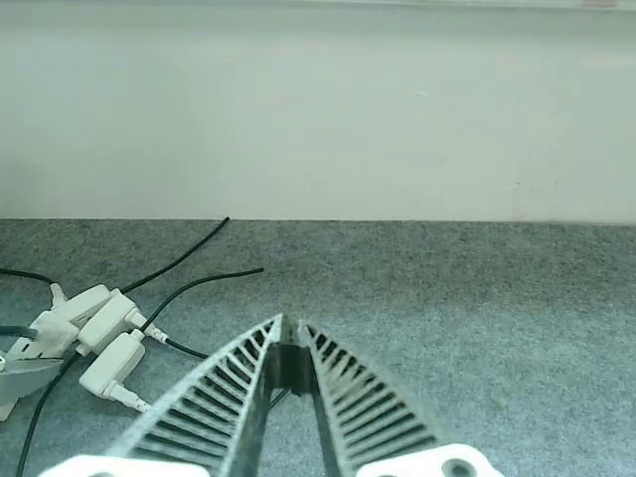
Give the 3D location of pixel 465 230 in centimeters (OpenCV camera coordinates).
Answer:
(14.4, -1.0, 47.5)

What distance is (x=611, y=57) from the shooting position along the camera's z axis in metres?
0.334

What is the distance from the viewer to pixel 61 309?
1.247 feet

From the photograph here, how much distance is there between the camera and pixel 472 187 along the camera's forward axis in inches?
17.41

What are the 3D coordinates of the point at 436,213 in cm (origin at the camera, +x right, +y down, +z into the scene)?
(11.3, -2.7, 47.2)

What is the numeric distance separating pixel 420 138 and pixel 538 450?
0.269 m

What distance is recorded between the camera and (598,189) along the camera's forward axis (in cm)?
44.5

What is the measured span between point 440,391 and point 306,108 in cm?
25.9

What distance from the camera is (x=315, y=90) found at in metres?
0.357

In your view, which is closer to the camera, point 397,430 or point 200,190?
point 397,430

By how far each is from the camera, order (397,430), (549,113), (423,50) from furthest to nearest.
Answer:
(549,113) > (423,50) > (397,430)

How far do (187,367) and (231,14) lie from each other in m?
0.277

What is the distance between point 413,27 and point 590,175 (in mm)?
238

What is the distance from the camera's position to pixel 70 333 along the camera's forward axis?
0.363 metres

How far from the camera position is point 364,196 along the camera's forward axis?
1.485ft

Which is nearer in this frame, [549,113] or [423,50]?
[423,50]

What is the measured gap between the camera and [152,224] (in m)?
0.471

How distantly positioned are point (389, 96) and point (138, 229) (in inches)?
11.31

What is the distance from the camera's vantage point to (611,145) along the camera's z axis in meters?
0.401

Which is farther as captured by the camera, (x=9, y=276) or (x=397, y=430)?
(x=9, y=276)

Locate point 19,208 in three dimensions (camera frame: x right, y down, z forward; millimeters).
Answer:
(-321, -32, 465)

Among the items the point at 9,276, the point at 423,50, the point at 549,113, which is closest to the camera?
the point at 423,50

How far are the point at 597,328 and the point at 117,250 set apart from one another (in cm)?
46.4
